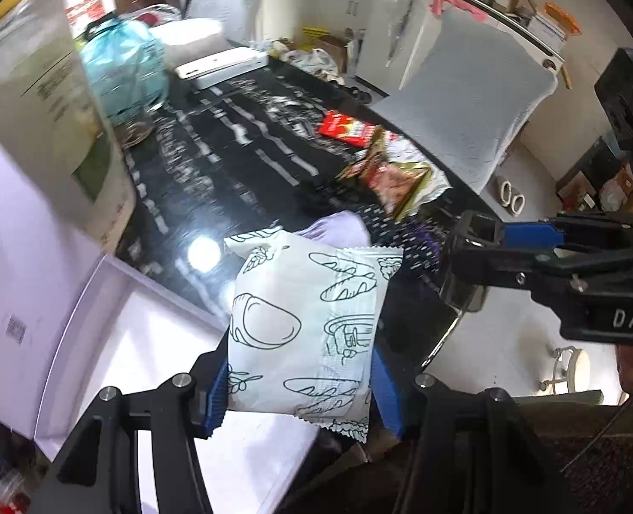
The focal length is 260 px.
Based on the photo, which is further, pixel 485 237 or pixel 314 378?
pixel 485 237

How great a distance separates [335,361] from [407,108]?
1047 millimetres

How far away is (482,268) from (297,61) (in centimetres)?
242.3

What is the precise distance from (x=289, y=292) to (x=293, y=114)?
386 millimetres

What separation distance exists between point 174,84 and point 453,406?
25.10 inches

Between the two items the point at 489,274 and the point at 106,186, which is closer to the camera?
the point at 489,274

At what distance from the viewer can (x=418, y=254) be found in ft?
0.984

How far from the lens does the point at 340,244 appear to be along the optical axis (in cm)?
26.0

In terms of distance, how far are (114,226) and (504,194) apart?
1952mm

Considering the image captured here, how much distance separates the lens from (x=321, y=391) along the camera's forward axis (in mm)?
91

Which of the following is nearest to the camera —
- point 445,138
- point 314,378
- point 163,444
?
point 163,444

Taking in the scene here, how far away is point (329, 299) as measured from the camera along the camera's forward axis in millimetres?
99

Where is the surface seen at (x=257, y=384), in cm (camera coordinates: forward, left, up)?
(8.8, 2.1, -4.6)

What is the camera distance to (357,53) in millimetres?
1665

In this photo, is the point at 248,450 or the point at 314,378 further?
the point at 248,450

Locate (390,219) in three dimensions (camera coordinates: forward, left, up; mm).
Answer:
(292, -84, 43)

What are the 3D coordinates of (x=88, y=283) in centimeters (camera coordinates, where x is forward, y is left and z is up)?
(18.7, 22.1, -2.5)

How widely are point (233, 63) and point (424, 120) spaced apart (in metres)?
0.719

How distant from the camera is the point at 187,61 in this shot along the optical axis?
0.403m

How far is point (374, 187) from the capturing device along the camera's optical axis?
0.283 m

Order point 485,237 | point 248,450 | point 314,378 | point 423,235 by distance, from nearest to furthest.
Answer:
point 314,378, point 485,237, point 248,450, point 423,235

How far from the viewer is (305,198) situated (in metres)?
0.307

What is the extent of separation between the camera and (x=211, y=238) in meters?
0.284
